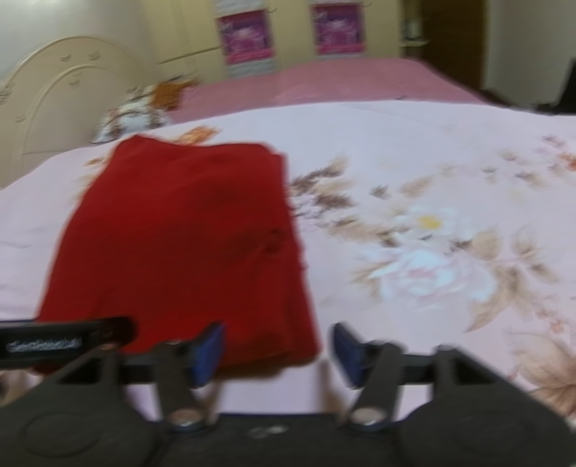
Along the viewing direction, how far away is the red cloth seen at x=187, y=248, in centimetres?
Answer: 21.0 centimetres
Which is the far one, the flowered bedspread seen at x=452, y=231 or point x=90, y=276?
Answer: the flowered bedspread seen at x=452, y=231
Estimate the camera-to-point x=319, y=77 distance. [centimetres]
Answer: 141.3 centimetres
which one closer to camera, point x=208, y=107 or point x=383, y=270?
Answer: point x=383, y=270
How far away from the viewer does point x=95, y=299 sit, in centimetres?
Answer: 18.3 centimetres
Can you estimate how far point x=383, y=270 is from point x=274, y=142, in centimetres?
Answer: 24.8 centimetres
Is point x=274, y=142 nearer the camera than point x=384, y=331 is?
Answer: no
